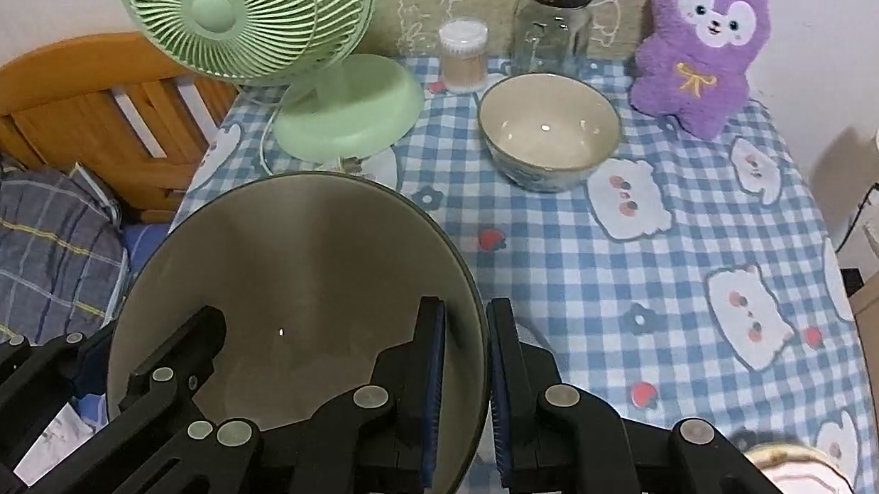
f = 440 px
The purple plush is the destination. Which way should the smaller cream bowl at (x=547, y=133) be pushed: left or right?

Right

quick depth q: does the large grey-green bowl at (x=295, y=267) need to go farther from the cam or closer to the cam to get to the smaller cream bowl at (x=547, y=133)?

Farther

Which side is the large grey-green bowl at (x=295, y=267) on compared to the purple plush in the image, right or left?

Left

